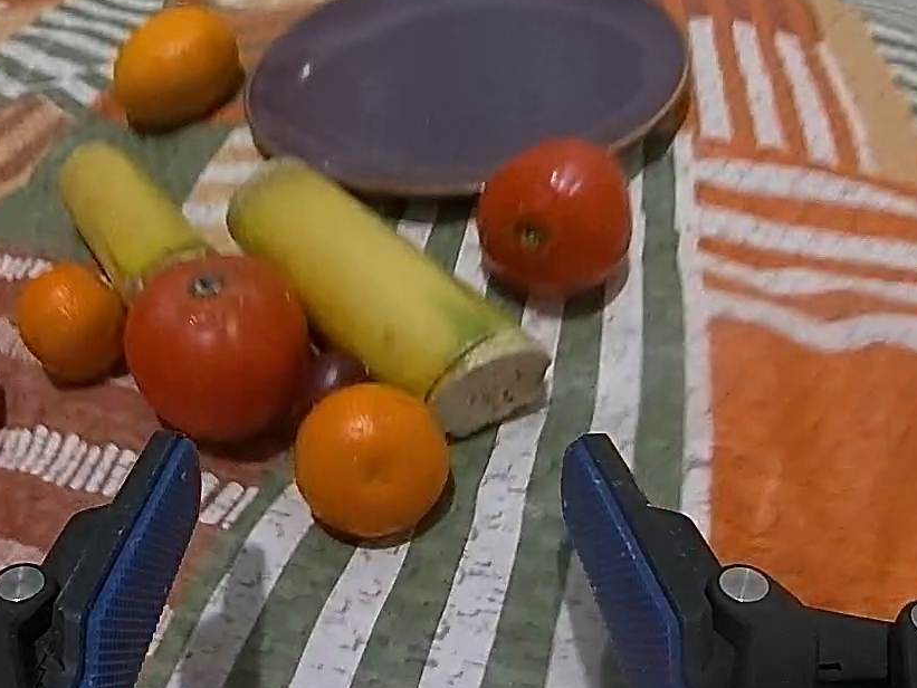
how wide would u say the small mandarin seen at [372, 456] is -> Maybe 3.4 cm.
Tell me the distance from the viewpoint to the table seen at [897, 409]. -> The camera is 15.2 cm from the table seen at [897, 409].
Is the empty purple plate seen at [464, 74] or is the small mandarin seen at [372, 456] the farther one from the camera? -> The empty purple plate is further away.
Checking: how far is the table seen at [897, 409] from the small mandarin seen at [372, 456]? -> roughly 14.8 cm
